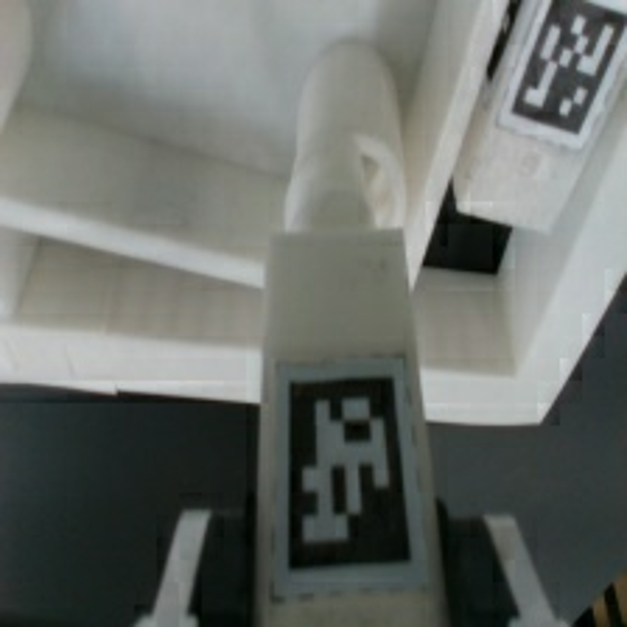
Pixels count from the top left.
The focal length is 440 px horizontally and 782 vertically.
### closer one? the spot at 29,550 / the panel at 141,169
The panel at 141,169

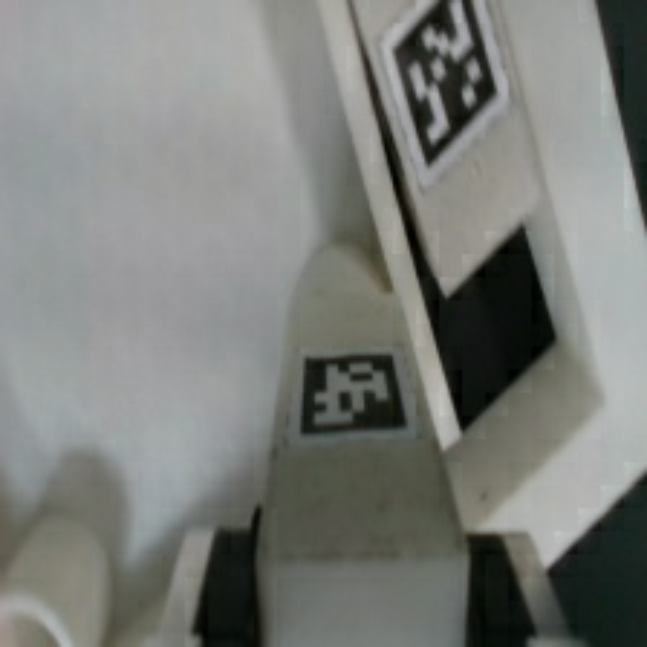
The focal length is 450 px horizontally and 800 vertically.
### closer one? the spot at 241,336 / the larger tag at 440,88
The larger tag at 440,88

